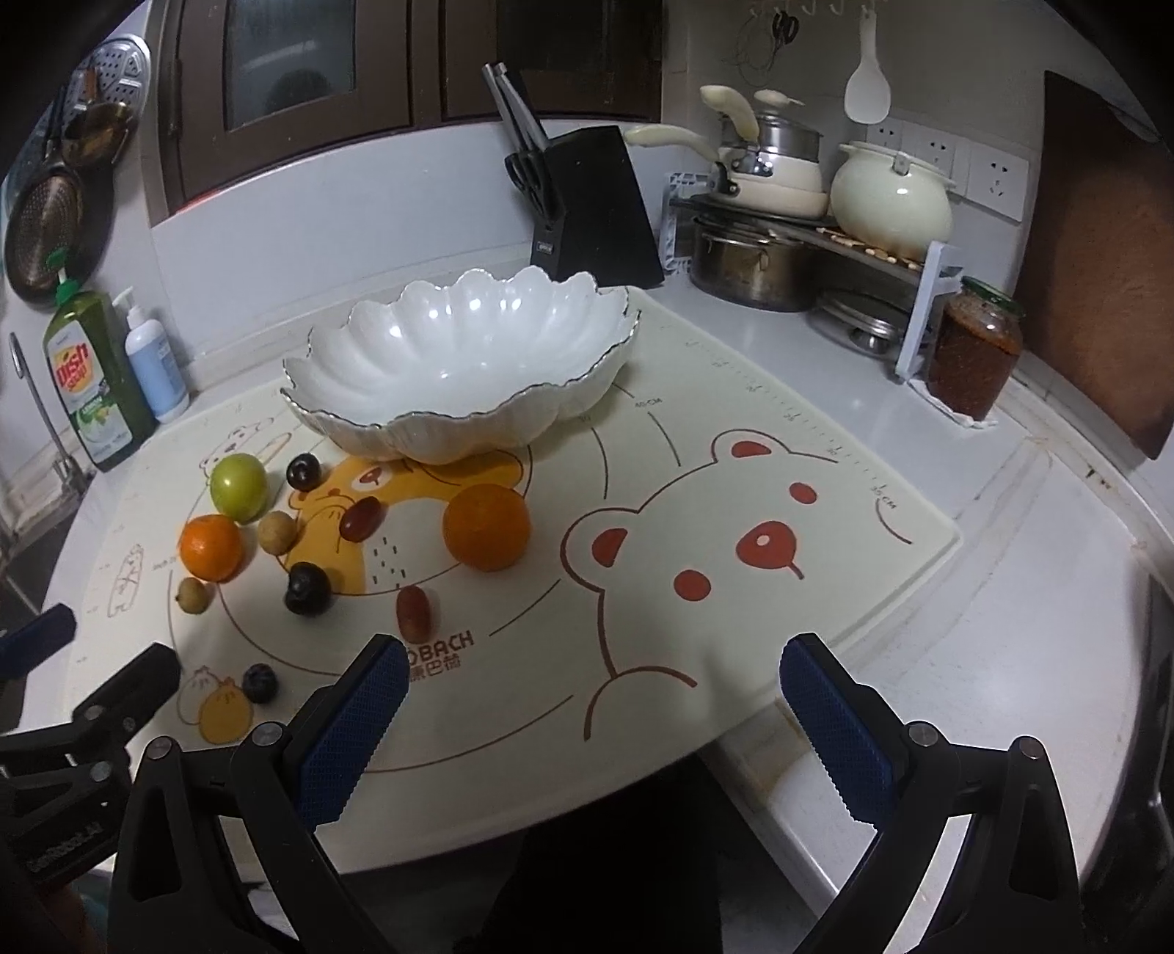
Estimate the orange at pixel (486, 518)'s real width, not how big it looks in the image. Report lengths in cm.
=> That'd be about 4.5 cm.
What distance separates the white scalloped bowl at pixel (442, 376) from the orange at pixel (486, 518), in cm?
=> That's roughly 22.1 cm.
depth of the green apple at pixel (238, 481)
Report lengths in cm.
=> It's about 23.7 cm away.
